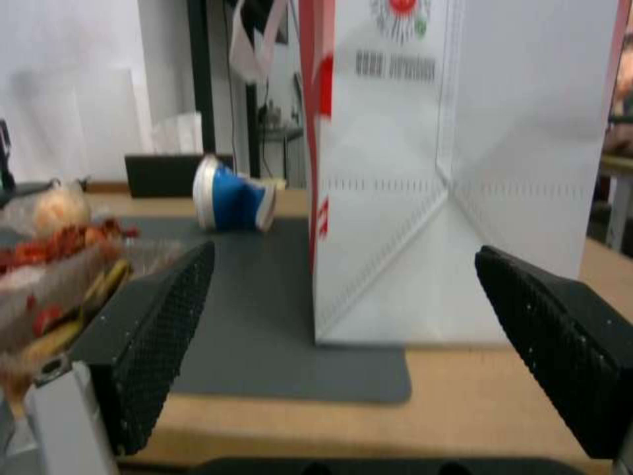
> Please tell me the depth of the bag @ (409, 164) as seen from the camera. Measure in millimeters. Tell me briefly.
Approximately 216 millimeters.
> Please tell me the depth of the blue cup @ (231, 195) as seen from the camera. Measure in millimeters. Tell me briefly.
Approximately 487 millimeters.
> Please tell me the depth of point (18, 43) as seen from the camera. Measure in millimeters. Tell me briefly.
Approximately 837 millimeters.
